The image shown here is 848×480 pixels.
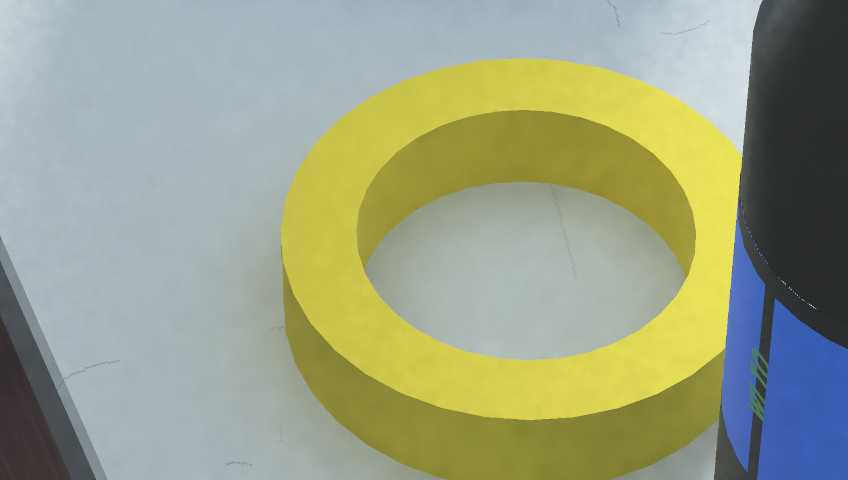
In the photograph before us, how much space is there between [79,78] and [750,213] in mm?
281

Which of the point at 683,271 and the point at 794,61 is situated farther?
the point at 683,271

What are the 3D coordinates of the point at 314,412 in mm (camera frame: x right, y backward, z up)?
(-24, -868, -38)

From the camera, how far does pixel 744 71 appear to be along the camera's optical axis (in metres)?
0.941

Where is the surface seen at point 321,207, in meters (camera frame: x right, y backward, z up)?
(-0.023, -0.878, 0.007)

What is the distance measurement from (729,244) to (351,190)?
0.282ft

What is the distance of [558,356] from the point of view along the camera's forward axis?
2.886ft

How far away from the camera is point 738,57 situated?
3.097 ft

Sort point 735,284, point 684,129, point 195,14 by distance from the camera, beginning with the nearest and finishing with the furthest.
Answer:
point 735,284 < point 684,129 < point 195,14

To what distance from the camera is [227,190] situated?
2.999 feet

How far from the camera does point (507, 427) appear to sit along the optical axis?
83.8 cm

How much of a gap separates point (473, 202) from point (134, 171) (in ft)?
0.263

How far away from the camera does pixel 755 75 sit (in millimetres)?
679

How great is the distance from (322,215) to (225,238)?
0.120 ft

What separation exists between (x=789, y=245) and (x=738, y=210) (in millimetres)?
28

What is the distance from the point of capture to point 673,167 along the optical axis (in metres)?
0.886

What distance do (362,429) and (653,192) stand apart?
0.093 meters

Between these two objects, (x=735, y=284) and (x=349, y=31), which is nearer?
(x=735, y=284)

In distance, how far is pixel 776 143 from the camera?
675 mm

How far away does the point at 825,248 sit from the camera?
26.64 inches

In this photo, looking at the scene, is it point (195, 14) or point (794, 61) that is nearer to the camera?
point (794, 61)

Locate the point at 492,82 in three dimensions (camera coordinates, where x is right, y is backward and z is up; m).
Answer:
(0.016, -0.904, 0.036)

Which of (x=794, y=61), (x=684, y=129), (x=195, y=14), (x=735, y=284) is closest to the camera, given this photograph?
(x=794, y=61)
